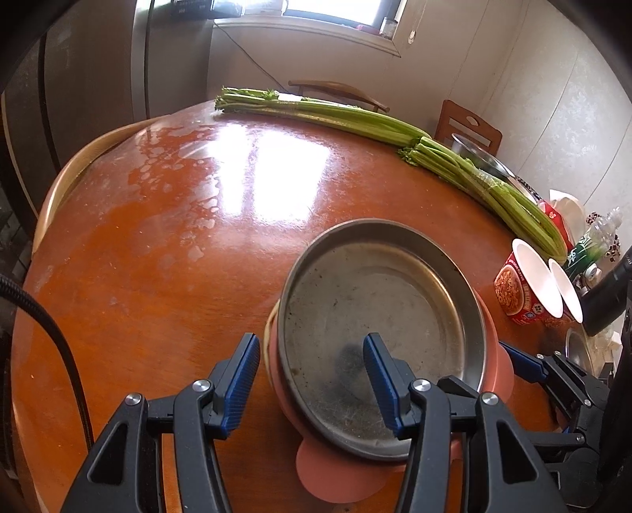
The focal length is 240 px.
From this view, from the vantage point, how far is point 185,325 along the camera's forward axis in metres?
0.14

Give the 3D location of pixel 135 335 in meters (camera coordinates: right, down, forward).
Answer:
(-0.114, 0.038, 0.121)

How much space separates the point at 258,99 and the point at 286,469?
487 millimetres

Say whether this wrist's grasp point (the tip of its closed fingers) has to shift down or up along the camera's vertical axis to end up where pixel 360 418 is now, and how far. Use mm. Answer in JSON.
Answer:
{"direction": "down", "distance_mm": 39}

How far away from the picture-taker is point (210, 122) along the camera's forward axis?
1.028 ft

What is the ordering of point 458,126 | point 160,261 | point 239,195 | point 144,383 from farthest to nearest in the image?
point 458,126 > point 239,195 > point 160,261 > point 144,383

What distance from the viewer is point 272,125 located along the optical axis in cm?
33.8

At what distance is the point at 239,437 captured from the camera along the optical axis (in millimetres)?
107

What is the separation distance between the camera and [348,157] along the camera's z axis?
12.48 inches

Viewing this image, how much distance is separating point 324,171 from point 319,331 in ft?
0.72

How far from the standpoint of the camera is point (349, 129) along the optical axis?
378 mm

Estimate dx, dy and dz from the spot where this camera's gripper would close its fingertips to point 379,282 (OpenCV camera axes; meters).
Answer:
(0.041, -0.031, 0.017)

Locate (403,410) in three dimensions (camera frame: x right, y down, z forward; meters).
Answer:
(0.030, 0.045, 0.068)

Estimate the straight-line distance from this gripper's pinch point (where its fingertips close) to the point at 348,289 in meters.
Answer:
0.04

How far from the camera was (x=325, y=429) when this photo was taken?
0.09 metres

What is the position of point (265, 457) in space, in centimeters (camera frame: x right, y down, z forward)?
(-2.6, 9.9, 10.3)

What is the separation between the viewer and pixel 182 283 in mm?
151

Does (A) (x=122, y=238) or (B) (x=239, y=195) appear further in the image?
(B) (x=239, y=195)

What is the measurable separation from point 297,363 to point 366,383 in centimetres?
4.0

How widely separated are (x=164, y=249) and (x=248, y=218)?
0.250ft

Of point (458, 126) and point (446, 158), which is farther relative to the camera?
point (458, 126)

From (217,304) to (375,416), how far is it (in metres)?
0.12

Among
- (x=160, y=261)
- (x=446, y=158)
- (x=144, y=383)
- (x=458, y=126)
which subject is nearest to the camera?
(x=144, y=383)

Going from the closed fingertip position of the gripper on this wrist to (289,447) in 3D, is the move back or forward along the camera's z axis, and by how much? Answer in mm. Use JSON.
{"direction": "back", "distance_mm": 21}

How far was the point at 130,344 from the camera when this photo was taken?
117 mm

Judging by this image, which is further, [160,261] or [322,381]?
[160,261]

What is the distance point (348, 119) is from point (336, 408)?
1.442 feet
